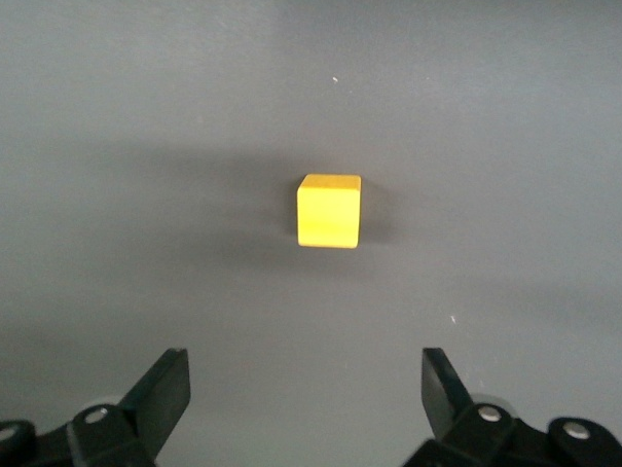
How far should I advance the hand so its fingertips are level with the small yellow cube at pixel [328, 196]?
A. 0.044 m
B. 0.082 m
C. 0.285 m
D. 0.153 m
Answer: D
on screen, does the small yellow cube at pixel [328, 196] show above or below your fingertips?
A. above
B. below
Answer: A
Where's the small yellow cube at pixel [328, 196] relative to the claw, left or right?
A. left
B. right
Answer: B
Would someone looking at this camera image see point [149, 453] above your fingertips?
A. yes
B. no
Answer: B
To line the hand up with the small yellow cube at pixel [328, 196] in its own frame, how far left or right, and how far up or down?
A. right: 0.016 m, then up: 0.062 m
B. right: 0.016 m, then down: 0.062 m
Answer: A
